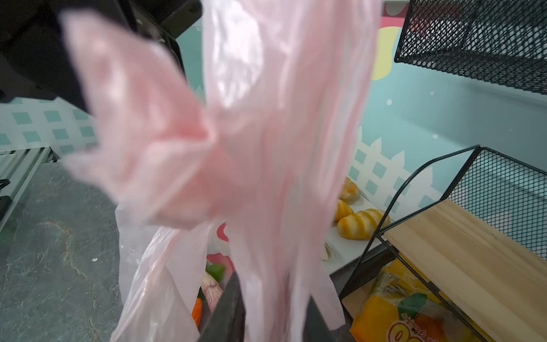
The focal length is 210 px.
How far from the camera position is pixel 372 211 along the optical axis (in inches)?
19.09

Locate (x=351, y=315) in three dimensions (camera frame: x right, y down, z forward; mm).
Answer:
(118, 206, 338)

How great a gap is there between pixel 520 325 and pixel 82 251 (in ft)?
1.90

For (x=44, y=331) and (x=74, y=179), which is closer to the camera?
(x=44, y=331)

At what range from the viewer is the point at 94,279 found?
33.9 centimetres

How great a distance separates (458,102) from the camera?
0.37 meters

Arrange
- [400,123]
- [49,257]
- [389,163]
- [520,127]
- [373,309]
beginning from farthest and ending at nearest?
[389,163]
[400,123]
[49,257]
[520,127]
[373,309]

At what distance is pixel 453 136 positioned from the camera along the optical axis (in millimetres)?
388

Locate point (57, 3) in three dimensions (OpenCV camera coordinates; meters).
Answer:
(-0.074, -0.054, 0.069)

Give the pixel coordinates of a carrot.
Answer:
[197, 308]

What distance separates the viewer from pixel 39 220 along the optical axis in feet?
1.33

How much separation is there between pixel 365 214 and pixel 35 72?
50.6cm

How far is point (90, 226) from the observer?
410mm

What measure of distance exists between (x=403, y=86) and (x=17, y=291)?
741 millimetres

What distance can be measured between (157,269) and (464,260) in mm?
307

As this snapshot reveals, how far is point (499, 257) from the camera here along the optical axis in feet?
0.84

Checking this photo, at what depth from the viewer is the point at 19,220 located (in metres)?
0.40

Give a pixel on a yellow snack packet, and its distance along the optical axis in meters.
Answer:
(423, 330), 0.261 meters

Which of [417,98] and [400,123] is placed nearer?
[417,98]
